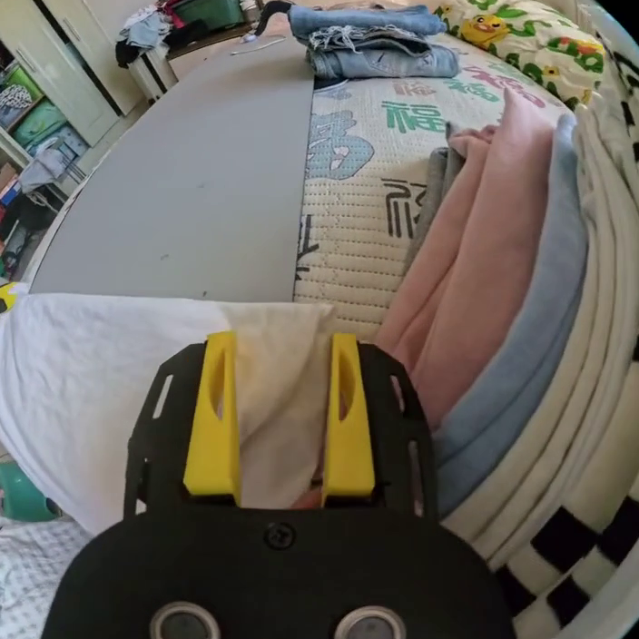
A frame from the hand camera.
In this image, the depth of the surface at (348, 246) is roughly 0.229 metres.
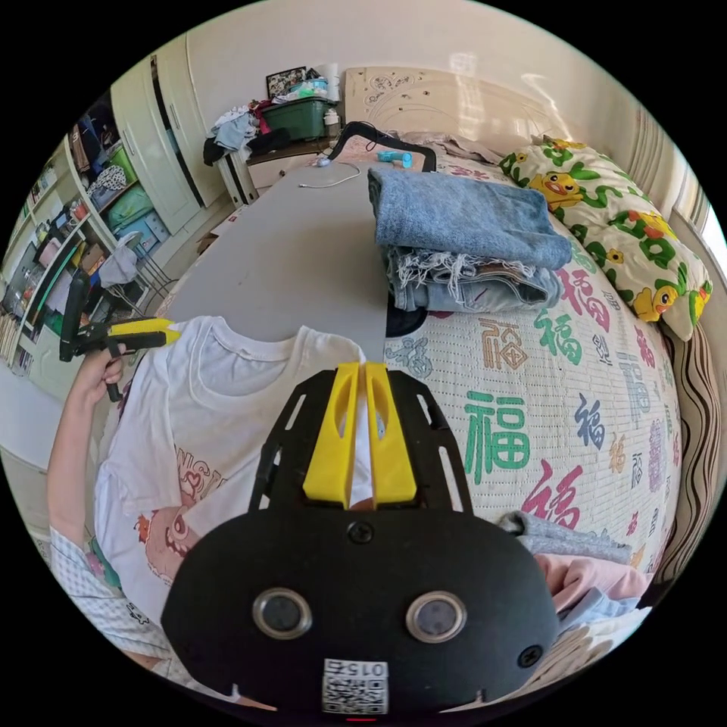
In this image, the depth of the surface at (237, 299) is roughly 0.341 metres.
